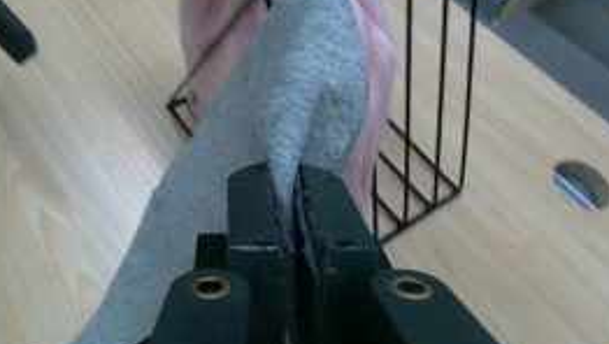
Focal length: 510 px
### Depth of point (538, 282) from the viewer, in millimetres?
Roughly 390 mm.

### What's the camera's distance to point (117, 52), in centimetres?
Roughly 43.3 cm.

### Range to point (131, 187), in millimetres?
About 361 mm.

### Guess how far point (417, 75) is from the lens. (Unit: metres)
That's 0.491 m.

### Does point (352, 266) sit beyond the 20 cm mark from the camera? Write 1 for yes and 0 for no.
0

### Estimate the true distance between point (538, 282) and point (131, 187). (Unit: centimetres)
It comes to 30.5 cm.

